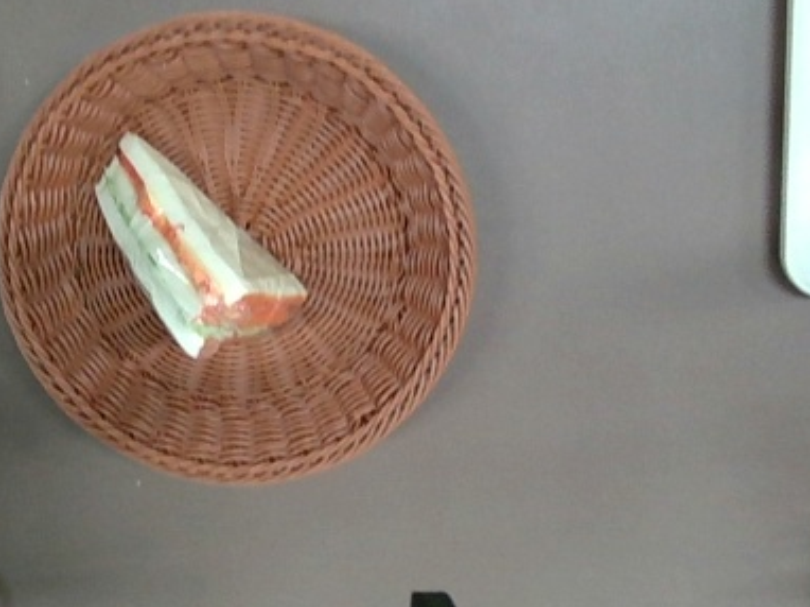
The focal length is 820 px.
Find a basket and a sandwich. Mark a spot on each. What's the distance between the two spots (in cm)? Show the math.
Basket: pixel (372, 374), depth ≈ 54.4 cm
Sandwich: pixel (191, 253), depth ≈ 44.9 cm
Offset in the image plane ≈ 13.2 cm
Depth offset = 54.4 − 44.9 = 9.5 cm
Distance = √(offset in the image plane² + depth offset²) = √(13.2² + 9.5²) = 16.3 cm
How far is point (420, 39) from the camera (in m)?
0.521
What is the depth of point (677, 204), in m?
0.543
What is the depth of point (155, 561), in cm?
61.3
